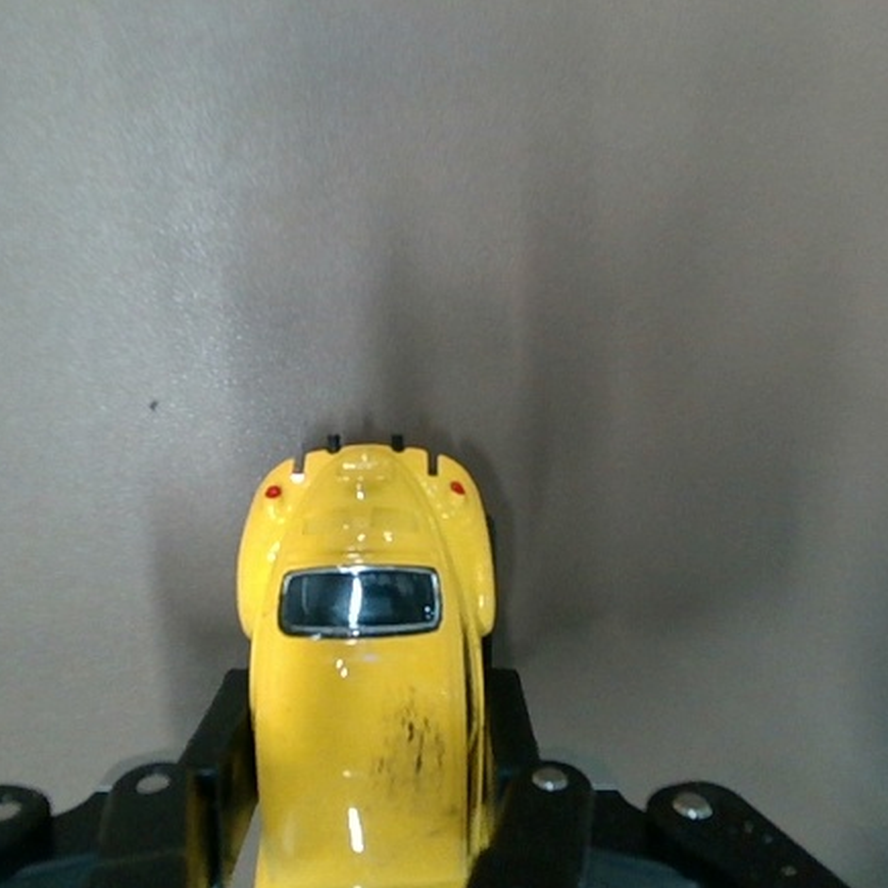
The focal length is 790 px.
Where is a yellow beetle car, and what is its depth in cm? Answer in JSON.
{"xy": [366, 582], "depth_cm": 12.9}
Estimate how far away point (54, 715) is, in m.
0.17
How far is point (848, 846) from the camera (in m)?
0.19
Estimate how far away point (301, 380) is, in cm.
16.3
